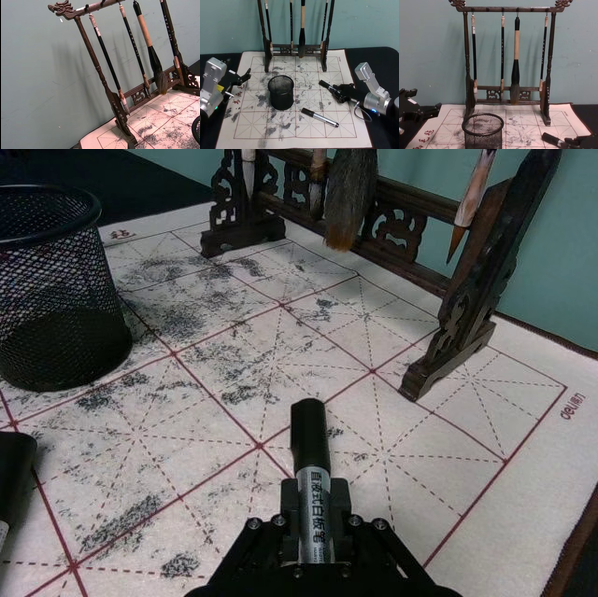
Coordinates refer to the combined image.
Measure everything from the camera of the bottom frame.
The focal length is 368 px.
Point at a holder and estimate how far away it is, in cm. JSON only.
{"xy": [56, 290], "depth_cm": 19.6}
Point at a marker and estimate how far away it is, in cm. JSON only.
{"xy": [309, 457], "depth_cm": 16.9}
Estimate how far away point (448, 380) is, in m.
0.255
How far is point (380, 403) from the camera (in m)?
0.237
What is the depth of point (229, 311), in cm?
30.3
